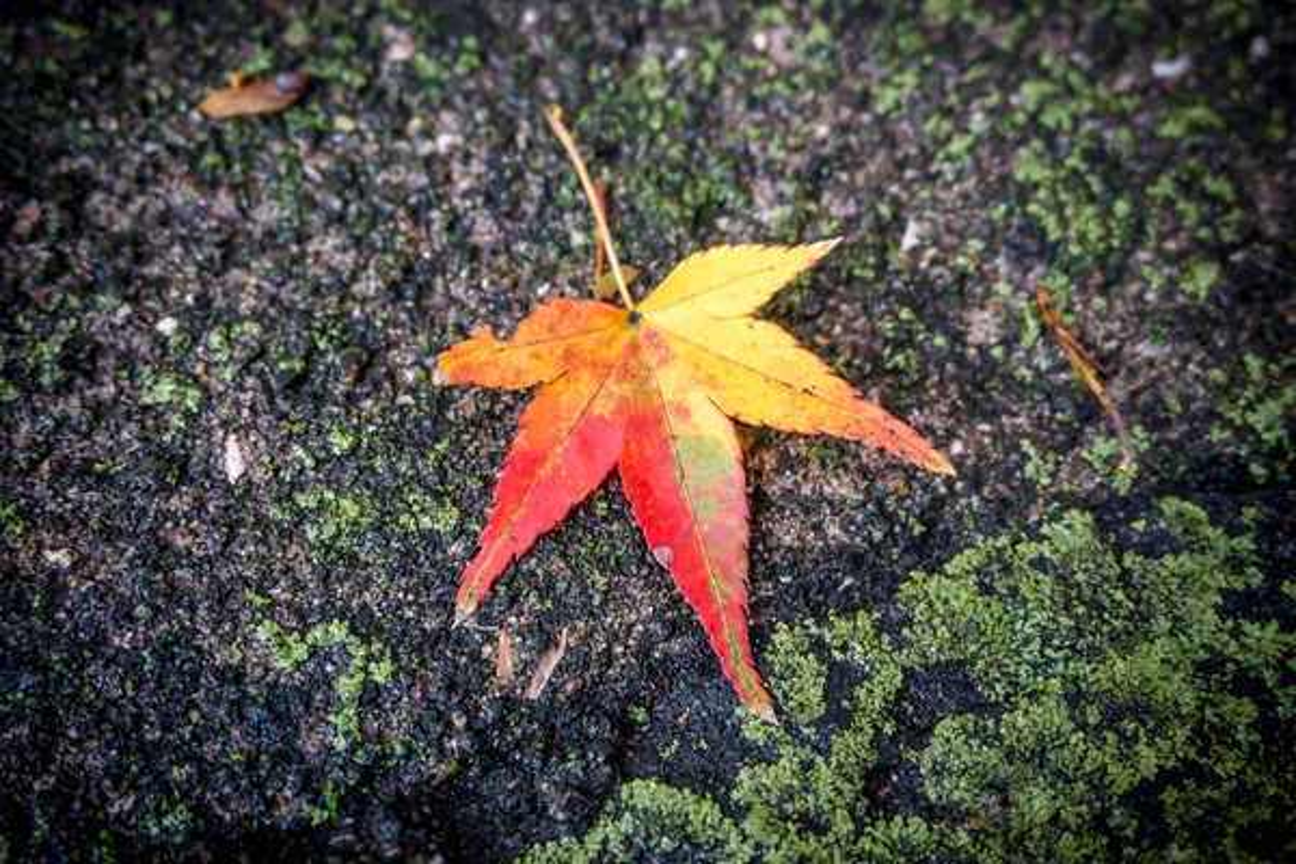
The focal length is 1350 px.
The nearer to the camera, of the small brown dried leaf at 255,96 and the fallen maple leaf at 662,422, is the fallen maple leaf.
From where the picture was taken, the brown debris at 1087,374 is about 6.1 in away.
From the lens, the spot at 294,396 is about 5.9 in away.
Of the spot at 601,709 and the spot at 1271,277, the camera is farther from the spot at 1271,277.
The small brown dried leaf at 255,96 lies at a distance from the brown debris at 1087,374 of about 4.2 in.
